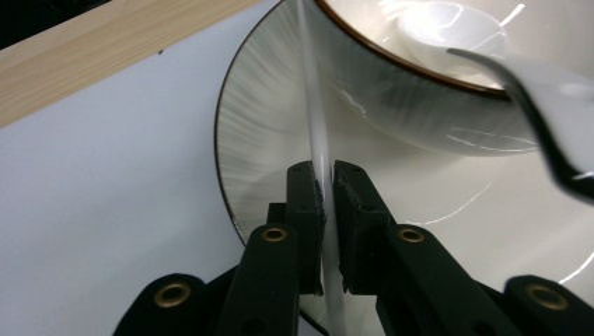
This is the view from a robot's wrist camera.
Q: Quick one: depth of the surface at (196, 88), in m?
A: 0.166 metres
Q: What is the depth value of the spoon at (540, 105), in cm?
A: 4.7 centimetres
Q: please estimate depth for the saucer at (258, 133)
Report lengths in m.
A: 0.131 metres
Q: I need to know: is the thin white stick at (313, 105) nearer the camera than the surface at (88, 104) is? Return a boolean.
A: true
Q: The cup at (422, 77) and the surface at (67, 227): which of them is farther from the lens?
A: the surface at (67, 227)
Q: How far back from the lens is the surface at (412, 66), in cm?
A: 6.6 centimetres
